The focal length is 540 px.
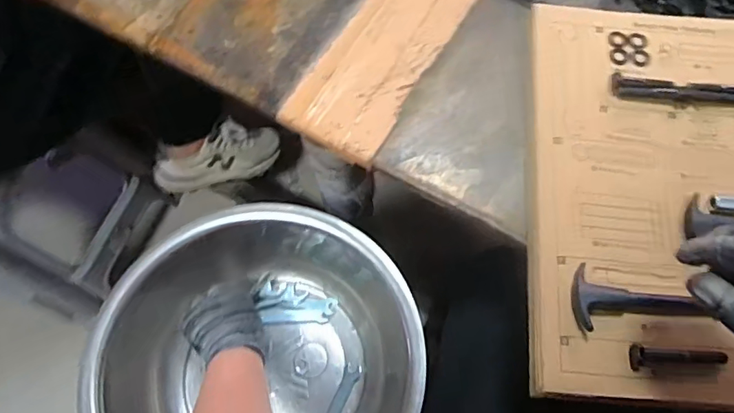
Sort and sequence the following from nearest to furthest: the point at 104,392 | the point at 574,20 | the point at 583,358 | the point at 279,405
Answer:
1. the point at 583,358
2. the point at 574,20
3. the point at 104,392
4. the point at 279,405

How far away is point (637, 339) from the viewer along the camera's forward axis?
42.0cm

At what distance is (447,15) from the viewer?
587 mm

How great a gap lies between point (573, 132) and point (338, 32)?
0.268 meters

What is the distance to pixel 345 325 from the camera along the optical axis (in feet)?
2.234

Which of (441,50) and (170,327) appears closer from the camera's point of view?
(441,50)

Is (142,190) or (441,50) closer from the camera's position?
(441,50)

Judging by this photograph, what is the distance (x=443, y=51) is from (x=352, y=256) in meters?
0.251

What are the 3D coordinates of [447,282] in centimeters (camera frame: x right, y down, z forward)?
(10.3, 9.7, 67.4)

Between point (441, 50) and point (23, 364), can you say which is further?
point (23, 364)

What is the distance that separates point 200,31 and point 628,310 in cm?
51.0

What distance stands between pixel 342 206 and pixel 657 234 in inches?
16.17

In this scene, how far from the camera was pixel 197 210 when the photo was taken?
1.435m

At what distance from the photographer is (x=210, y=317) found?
60.5 cm

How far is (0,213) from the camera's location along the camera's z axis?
3.172 ft

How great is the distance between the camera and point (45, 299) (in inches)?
45.31

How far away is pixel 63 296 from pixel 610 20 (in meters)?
1.182

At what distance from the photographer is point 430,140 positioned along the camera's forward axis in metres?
0.531

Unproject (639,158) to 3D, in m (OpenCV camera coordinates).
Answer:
(0.254, -0.044, 0.486)

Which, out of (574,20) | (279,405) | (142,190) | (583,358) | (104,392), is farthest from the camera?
(142,190)

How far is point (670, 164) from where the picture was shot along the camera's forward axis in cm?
48.5

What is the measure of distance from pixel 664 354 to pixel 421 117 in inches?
12.12

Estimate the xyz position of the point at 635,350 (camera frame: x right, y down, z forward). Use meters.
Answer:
(0.212, 0.113, 0.406)
